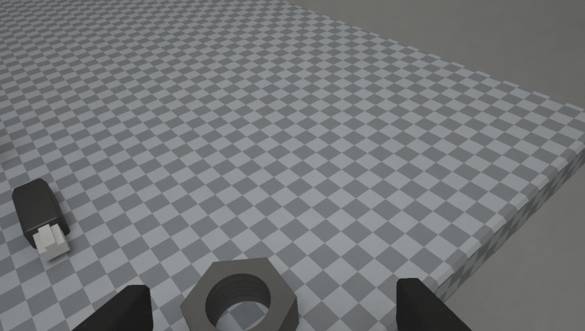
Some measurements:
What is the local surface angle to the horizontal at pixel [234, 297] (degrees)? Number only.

90

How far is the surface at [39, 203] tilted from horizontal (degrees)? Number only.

0

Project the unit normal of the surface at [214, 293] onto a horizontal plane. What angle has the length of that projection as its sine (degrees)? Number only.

90

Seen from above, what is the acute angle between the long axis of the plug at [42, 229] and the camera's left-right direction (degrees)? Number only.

53

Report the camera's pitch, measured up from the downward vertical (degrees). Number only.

50

